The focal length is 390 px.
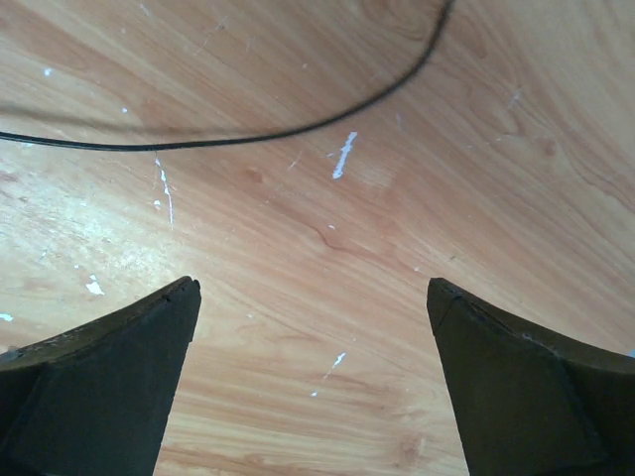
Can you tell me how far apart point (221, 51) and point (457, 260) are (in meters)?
0.190

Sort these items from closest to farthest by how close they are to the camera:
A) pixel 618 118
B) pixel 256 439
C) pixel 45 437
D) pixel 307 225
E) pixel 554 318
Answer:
pixel 45 437
pixel 307 225
pixel 618 118
pixel 256 439
pixel 554 318

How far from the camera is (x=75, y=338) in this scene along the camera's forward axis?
86 mm

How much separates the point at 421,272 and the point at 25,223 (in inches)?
8.57

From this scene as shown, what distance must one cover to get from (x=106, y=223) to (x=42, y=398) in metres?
0.133

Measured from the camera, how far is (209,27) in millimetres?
160

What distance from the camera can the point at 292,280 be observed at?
226mm

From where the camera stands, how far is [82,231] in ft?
0.594

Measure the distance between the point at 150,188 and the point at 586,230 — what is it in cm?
29.5

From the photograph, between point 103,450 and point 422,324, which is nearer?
point 103,450

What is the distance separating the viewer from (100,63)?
0.507 ft

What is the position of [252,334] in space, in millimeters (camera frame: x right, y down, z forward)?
(-38, 61, 236)

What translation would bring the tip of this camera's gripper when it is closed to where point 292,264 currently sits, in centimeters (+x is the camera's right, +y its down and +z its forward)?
(-0.6, -0.3, 7.3)

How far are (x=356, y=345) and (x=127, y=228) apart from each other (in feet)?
0.537

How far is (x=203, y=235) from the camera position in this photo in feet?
0.653

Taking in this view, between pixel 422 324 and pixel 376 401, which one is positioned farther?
pixel 376 401

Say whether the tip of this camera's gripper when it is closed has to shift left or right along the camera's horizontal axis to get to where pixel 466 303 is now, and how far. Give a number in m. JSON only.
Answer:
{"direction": "right", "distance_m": 0.051}

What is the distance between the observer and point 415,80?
195 millimetres

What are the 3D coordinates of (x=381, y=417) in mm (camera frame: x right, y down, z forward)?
(54, 147, 309)

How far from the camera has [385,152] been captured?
20.7 centimetres

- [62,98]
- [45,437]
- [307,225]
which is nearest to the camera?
[45,437]

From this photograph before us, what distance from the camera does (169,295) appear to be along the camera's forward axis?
0.121 meters

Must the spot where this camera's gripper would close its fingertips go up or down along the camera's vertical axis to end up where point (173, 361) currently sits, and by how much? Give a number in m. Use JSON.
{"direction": "down", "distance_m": 0.020}

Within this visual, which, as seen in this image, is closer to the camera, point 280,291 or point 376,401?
point 280,291

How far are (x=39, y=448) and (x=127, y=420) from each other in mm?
28

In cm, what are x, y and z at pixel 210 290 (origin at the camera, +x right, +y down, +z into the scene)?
(-5.8, 3.0, 21.4)

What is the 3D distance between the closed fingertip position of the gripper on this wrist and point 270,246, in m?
0.068
